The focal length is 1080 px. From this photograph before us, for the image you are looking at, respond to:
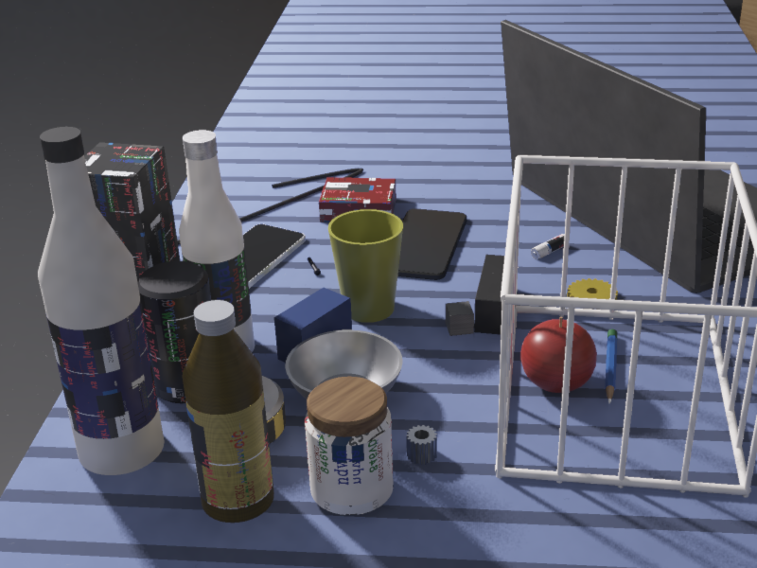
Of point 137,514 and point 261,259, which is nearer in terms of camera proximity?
point 137,514

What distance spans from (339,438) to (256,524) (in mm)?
108

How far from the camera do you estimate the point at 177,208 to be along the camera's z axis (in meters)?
1.374

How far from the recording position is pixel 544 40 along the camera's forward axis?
1.227 meters

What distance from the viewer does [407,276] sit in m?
1.205

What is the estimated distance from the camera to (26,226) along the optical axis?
269.2cm

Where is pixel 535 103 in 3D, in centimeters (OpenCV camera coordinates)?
(18.8, -21.7, 129.5)

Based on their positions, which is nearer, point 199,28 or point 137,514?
point 137,514

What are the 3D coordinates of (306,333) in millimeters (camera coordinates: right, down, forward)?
(-70, 48, 1037)

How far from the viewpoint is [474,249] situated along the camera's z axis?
1.258 meters

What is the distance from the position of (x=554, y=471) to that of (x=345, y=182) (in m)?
0.571

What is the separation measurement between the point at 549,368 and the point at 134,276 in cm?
37.7

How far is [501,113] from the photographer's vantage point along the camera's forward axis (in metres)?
1.619

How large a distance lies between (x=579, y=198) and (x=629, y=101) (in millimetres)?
183

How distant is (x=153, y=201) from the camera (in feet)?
3.417

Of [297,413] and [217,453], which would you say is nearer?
[217,453]

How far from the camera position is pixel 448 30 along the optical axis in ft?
6.467
